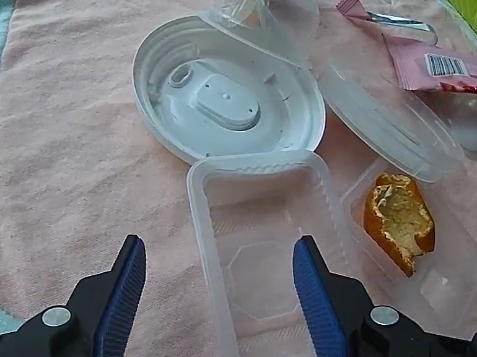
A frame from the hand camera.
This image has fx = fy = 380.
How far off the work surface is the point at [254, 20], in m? 0.039 m
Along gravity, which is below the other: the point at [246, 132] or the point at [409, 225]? the point at [246, 132]
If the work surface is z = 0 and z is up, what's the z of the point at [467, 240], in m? 0.000 m
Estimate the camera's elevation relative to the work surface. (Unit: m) 0.146 m
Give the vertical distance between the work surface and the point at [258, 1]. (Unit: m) 0.045 m
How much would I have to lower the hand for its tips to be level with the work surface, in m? 0.021 m
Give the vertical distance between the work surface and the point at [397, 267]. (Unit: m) 0.026 m
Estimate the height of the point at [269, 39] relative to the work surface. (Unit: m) 0.034 m
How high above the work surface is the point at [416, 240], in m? 0.026 m
